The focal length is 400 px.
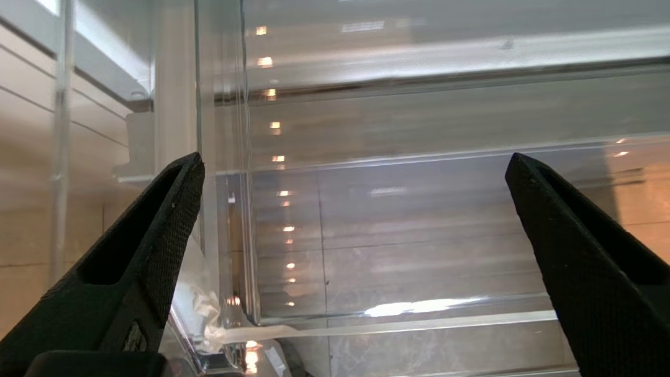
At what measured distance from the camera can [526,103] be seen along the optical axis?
0.332m

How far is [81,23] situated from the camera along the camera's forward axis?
0.233 metres

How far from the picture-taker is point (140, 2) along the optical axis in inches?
9.78

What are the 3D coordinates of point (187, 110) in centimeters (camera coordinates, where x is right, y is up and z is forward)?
(-8.4, 4.5, 22.3)

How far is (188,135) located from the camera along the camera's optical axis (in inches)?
9.00

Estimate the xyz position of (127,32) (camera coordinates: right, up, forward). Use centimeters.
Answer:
(-14.0, 10.5, 26.1)

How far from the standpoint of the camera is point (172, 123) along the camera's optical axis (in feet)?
0.757

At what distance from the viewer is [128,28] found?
0.259 meters

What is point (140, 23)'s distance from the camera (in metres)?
0.261

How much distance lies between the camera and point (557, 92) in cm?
33.4

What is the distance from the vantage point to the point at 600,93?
33.0 centimetres

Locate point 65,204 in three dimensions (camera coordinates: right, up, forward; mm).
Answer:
(-548, -31, 792)
